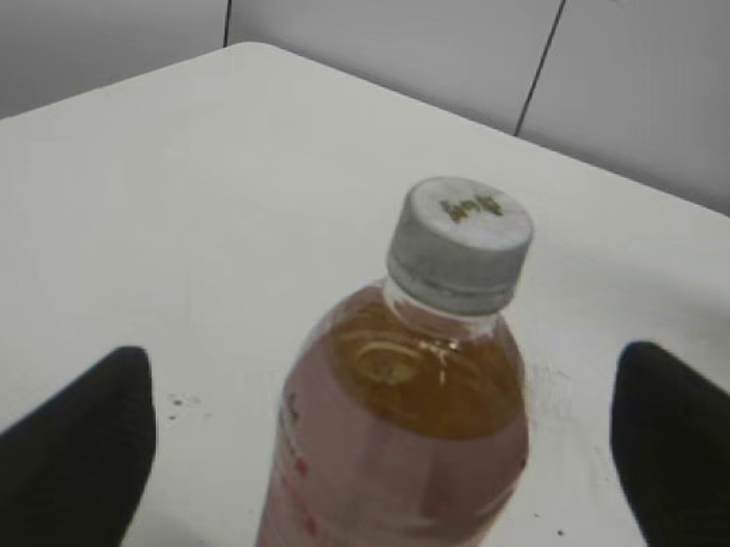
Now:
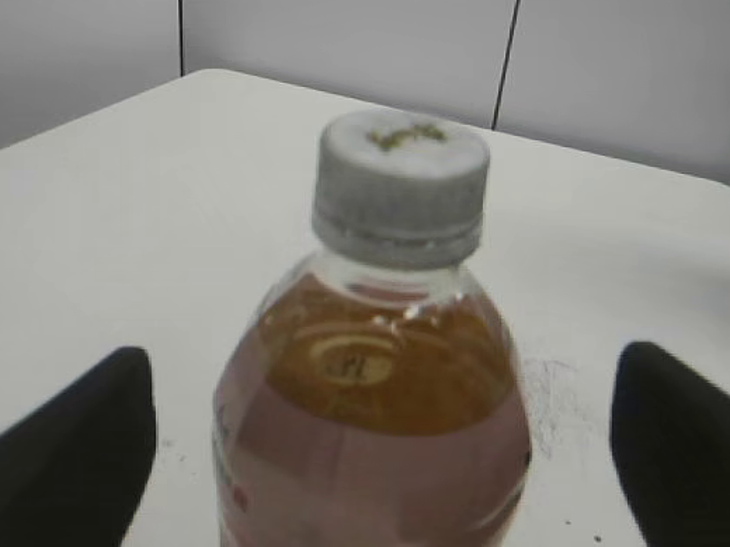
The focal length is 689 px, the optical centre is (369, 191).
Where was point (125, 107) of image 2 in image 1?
[170, 68]
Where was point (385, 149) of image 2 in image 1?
[455, 218]
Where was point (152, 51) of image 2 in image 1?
[198, 13]
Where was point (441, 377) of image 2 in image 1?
[470, 399]
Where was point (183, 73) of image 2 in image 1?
[226, 42]
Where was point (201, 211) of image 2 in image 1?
[235, 182]
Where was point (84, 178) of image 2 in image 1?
[130, 136]
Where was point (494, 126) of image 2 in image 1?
[517, 133]
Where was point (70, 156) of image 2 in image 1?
[118, 112]
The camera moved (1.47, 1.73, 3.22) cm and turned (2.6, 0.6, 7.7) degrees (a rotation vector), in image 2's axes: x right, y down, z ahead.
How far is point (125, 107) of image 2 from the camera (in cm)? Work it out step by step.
In image 1: (170, 68)
Lens distortion: small
Corrected for the turn = (170, 68) rotated by (-2.6, -0.6, -7.7) degrees = (151, 128)
Shift in x = 151 − 125 = 26 px
Pixels from centre = 151 − 369 = -218 px
Depth = (focal length × move right − pixels from centre × move ahead) ÷ shift = (689 × 1.47 − (-218) × 3.22) ÷ 26 = (1012.83 − (-701.96)) ÷ 26 = 1714.79 ÷ 26 = 66.0 cm
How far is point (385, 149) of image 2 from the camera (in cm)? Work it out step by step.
In image 1: (455, 218)
Lens distortion: small
Corrected for the turn = (455, 218) rotated by (-2.6, -0.6, -7.7) degrees = (453, 238)
Shift in y = 238 − 149 = 89 px
Pixels from centre = 238 − 191 = 47 px
Depth = (focal length × move down − pixels from centre × move ahead) ÷ shift = (689 × 1.73 − 47 × 3.22) ÷ 89 = (1191.97 − 151.34) ÷ 89 = 1040.63 ÷ 89 = 11.7 cm
